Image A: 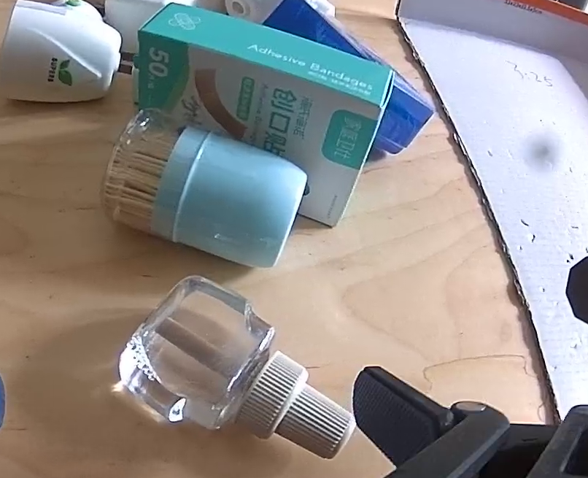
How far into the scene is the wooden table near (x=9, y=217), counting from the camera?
around 21.0 cm
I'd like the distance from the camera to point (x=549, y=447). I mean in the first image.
around 8.2 cm
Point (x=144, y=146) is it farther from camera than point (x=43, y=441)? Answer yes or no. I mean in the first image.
yes
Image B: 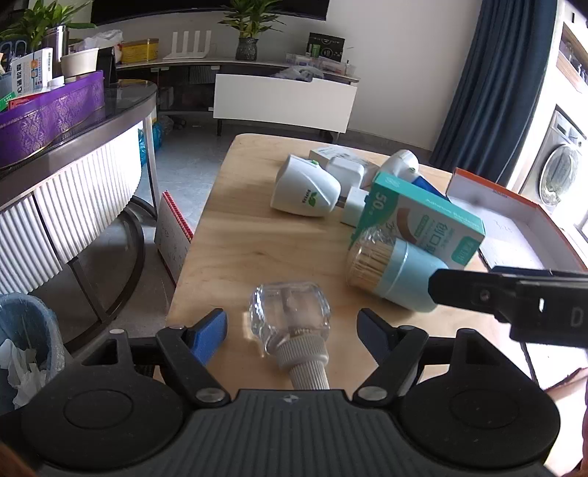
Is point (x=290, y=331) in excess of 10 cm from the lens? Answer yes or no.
yes
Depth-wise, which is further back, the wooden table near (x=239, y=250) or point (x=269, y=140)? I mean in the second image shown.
point (x=269, y=140)
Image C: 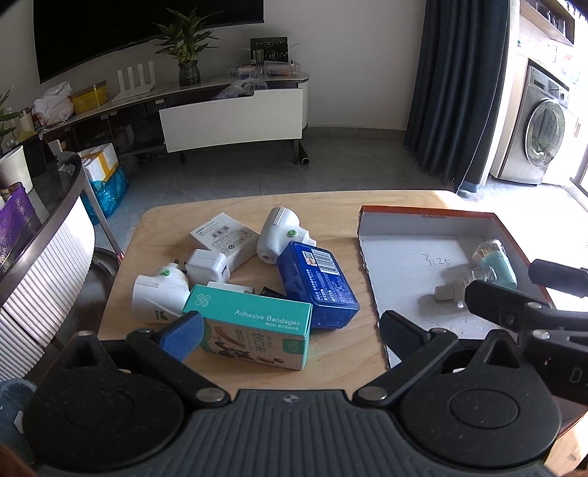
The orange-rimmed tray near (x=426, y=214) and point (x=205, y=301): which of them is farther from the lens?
the orange-rimmed tray near (x=426, y=214)
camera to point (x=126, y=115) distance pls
around 104.7 cm
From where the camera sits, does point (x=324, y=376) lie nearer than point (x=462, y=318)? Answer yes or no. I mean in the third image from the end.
yes
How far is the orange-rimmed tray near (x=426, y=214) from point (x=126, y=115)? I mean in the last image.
around 137.0 cm
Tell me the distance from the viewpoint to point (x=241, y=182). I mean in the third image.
around 120.0 cm
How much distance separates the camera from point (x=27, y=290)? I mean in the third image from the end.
around 19.1 cm
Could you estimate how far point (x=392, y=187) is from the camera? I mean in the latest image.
around 119.1 cm
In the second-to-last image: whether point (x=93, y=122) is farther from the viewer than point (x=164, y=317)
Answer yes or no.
no
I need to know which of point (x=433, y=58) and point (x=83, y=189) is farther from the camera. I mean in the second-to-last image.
point (x=433, y=58)
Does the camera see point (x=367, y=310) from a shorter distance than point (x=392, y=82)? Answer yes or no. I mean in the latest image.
yes
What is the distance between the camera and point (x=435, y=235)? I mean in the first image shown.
around 25.5 cm
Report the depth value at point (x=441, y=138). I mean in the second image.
around 143.1 cm
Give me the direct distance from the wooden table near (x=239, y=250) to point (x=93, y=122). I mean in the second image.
around 28.2 cm
